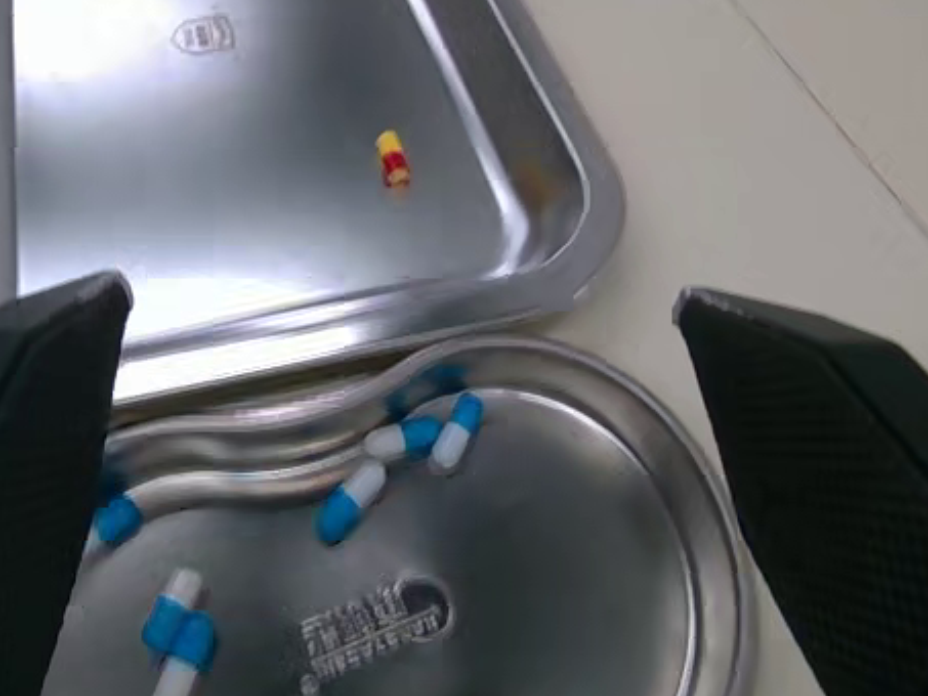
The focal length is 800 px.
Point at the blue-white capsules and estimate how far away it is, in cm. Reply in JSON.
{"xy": [396, 441], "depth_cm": 20.8}
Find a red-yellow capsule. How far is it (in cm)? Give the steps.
Pixel: (392, 160)
Edge pixels: (388, 129), (399, 188)
Size in the image = sqrt((399 - 388)^2 + (188 - 129)^2) = 60 px
Actual size: about 2.1 cm
Distance from the camera = focal length * actual size / size in the image = 800 * 2.1 / 60 = 28.0 cm
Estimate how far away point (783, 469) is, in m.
0.080
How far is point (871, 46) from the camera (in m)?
0.317
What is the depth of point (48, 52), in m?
0.299
